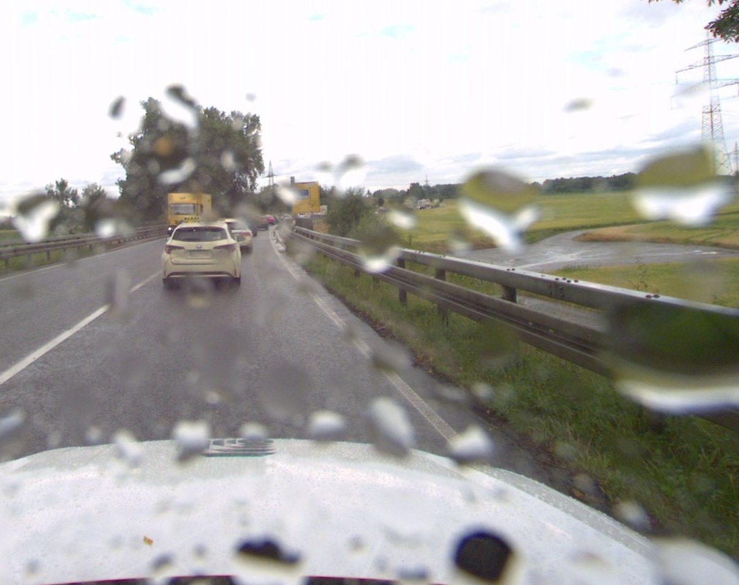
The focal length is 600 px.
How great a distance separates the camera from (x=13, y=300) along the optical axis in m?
10.3

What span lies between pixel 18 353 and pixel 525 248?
70.0 meters

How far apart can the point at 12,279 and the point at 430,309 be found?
10802mm

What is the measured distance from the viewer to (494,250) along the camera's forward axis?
71598 mm

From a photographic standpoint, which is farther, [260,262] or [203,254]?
[260,262]

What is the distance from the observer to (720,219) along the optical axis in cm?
9303

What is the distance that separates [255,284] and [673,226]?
270ft

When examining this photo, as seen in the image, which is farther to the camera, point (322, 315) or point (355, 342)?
point (322, 315)

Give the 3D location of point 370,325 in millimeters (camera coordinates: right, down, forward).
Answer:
(-71, 428, 8544)

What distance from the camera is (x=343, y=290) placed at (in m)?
11.7

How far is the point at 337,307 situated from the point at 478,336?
303 cm

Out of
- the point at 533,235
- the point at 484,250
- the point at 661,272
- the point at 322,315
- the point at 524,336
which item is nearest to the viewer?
the point at 524,336

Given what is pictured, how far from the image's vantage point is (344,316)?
9.23 metres

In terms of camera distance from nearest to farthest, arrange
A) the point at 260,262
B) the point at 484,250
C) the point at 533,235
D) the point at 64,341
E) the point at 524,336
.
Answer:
1. the point at 524,336
2. the point at 64,341
3. the point at 260,262
4. the point at 484,250
5. the point at 533,235

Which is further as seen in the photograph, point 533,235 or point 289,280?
point 533,235

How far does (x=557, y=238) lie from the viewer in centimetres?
8095

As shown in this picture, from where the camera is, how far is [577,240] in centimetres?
7909

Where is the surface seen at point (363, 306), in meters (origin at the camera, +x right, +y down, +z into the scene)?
(-0.18, 0.20, 9.56)

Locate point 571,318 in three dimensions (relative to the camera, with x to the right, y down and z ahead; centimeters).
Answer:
(135, 15, 481)

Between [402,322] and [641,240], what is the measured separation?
2867 inches

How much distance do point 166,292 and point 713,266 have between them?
1659 inches

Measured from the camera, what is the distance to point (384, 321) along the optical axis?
8.54m

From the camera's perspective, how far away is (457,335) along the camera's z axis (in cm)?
736
